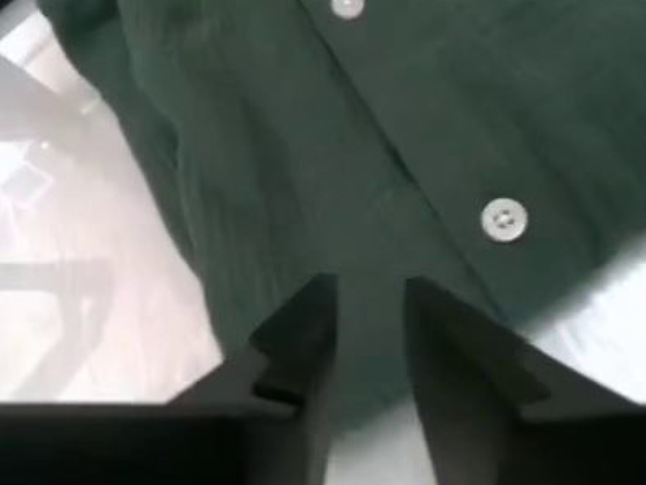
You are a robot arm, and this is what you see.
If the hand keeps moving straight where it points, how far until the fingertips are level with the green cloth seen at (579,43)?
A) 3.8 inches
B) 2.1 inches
A

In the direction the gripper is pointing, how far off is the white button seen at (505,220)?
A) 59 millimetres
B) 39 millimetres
A

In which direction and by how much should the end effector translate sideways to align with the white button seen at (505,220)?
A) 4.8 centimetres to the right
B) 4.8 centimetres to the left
A

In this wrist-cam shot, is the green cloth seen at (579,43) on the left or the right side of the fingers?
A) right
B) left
A

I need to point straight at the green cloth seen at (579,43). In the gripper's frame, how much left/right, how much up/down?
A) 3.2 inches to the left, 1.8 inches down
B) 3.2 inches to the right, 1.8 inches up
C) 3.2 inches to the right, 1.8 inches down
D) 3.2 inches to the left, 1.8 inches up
B

